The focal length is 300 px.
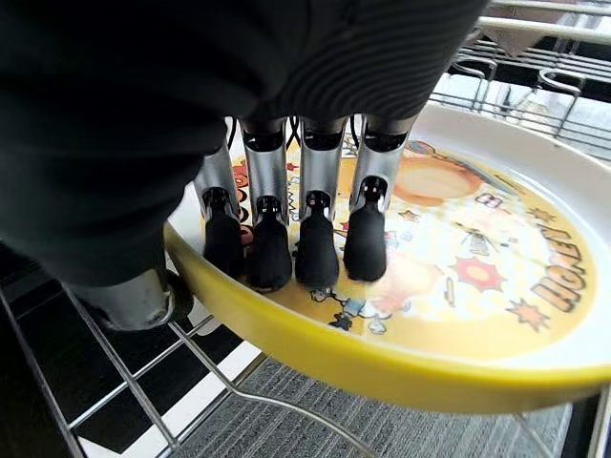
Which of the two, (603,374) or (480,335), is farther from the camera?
(480,335)

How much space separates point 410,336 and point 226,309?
2.82 inches

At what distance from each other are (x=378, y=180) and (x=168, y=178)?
8.2 centimetres

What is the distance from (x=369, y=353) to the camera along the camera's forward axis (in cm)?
7.6

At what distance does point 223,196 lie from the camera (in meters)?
0.131

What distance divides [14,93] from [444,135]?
0.226m

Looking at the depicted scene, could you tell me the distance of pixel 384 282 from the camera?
5.38 inches

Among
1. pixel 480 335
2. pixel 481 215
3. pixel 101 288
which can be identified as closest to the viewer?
pixel 101 288

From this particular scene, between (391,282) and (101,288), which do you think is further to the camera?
(391,282)

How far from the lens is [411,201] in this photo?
173 millimetres

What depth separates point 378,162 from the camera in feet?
0.382

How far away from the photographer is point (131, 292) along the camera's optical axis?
0.089 m

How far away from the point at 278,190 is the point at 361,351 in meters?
0.082

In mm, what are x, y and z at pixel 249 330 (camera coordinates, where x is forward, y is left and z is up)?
(88, 12, -25)

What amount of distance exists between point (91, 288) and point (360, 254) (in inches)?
3.74

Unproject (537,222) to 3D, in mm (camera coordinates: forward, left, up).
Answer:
(154, -125, 11)

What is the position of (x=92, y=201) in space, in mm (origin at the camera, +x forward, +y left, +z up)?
(59, 39, 8)

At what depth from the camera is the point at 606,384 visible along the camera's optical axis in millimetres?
68

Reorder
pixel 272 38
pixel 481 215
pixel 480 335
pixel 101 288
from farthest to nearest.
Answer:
pixel 481 215 > pixel 480 335 > pixel 101 288 > pixel 272 38

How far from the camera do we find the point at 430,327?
0.120 metres

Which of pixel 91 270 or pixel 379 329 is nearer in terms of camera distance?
pixel 91 270

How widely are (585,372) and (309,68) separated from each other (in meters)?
0.095

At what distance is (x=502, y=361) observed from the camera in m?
0.105
